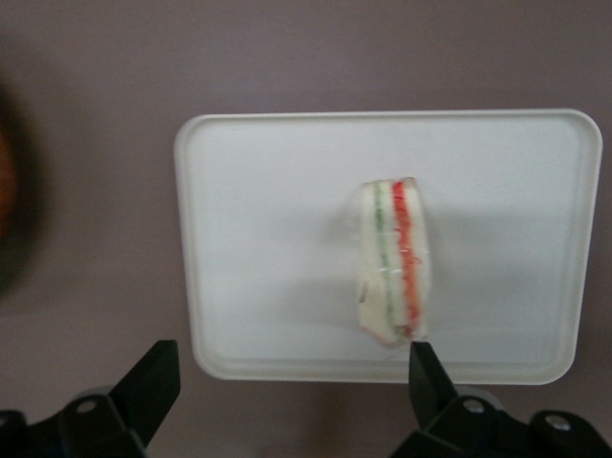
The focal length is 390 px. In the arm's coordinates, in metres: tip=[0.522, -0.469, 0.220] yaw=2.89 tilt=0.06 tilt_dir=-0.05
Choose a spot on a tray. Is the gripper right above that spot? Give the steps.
Tray: pixel (264, 226)
Spot straight below the gripper: (326, 234)
Gap right in the picture: about -0.060 m
Gap up in the picture: about 0.007 m
Picture right, in the arm's axes = (cos(yaw), sin(yaw)) = (cos(2.89), sin(2.89)) = (-0.969, 0.249)
Picture up, in the arm's axes = (-sin(yaw), cos(yaw)) = (-0.249, -0.969)
Move = gap right * picture right + gap up * picture up = -0.060 * (-0.969, 0.249) + 0.007 * (-0.249, -0.969) = (0.056, -0.022) m
New position = tip + move = (0.522, -0.469) + (0.056, -0.022) = (0.578, -0.491) m
Length of the move = sqrt(0.056^2 + (-0.022)^2) = 0.060 m
Lined up (within 0.02 m)? 0.060 >= 0.02, so no
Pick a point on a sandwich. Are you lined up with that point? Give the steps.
Sandwich: pixel (395, 261)
Spot straight below the gripper: (326, 234)
Gap right in the picture: about 0.060 m
Gap up in the picture: about -0.012 m
Picture right, in the arm's axes = (cos(yaw), sin(yaw)) = (cos(2.89), sin(2.89)) = (-0.969, 0.249)
Picture up, in the arm's axes = (-sin(yaw), cos(yaw)) = (-0.249, -0.969)
Move = gap right * picture right + gap up * picture up = 0.060 * (-0.969, 0.249) + (-0.012) * (-0.249, -0.969) = (-0.055, 0.027) m
New position = tip + move = (0.522, -0.469) + (-0.055, 0.027) = (0.467, -0.442) m
Length of the move = sqrt((-0.055)^2 + 0.027^2) = 0.061 m
Lined up (within 0.02 m)? 0.061 >= 0.02, so no
